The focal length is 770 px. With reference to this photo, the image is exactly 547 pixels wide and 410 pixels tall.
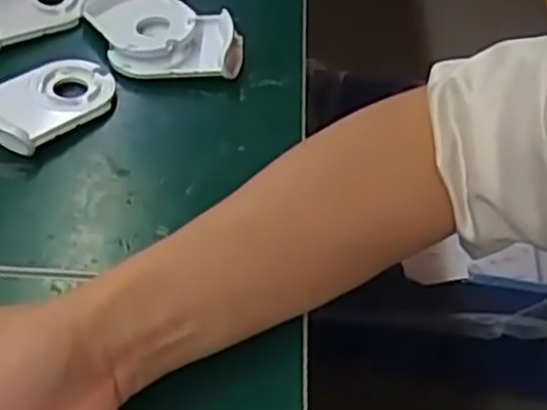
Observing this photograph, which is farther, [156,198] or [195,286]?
[156,198]

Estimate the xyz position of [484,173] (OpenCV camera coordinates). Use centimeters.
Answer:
(9.3, -1.4, 35.2)

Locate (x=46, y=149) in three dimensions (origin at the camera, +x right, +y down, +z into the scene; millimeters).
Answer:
(-131, -32, 436)

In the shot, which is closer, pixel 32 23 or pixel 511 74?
pixel 511 74

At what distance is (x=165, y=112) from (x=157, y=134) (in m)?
0.02

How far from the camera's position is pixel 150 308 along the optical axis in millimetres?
310

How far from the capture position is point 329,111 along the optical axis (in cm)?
164.0

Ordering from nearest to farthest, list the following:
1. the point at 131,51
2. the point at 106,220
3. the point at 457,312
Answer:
the point at 106,220
the point at 131,51
the point at 457,312

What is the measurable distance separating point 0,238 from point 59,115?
0.294 ft

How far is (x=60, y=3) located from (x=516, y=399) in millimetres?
1099

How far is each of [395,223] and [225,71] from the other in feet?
0.55

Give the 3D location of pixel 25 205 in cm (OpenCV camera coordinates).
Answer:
(-13.6, 0.0, 41.4)

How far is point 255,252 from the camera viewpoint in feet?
1.13

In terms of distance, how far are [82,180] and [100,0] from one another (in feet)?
0.52

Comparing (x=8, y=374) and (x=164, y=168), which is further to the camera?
(x=164, y=168)

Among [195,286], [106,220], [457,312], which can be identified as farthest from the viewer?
[457,312]

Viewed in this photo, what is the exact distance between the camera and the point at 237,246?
340mm

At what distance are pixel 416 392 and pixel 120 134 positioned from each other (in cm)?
99.8

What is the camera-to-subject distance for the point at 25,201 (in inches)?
16.35

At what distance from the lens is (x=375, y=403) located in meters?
1.33

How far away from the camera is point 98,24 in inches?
19.64

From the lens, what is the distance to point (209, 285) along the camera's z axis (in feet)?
1.08

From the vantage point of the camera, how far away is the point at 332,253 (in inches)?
14.06
